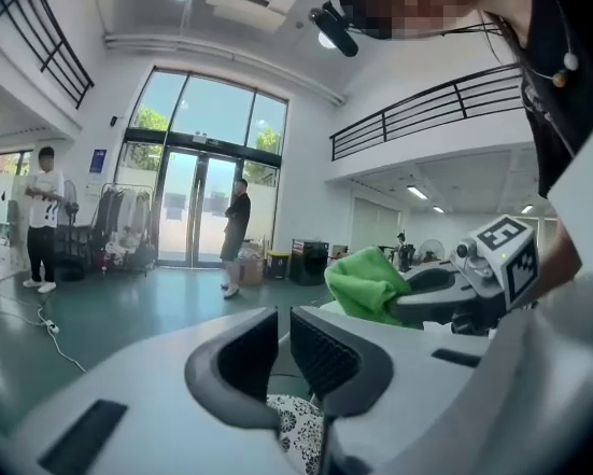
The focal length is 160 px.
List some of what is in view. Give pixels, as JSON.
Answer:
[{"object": "person", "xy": [239, 234]}]

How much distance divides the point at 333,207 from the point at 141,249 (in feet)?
13.914

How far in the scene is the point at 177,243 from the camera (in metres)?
2.641

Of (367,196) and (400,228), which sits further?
(400,228)

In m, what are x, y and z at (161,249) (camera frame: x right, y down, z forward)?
(-2.545, 0.256, 2.495)

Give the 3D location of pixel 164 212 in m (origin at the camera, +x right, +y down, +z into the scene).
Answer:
(-2.473, -0.447, 2.451)

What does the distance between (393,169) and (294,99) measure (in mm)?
2851

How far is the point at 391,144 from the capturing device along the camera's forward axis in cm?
246.1

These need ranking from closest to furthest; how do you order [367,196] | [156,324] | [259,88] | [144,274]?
1. [156,324]
2. [144,274]
3. [259,88]
4. [367,196]

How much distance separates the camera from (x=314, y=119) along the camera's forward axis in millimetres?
3564

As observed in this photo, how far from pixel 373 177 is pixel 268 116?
118.46 inches

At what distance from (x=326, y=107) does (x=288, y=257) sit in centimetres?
412.0

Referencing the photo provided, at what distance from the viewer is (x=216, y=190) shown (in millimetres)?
2931

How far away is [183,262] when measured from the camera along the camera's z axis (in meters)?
2.730

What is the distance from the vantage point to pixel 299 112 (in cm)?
333.6

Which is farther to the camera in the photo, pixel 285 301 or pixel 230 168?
pixel 230 168

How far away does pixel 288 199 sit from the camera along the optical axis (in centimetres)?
350.7

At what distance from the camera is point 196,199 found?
2.744m
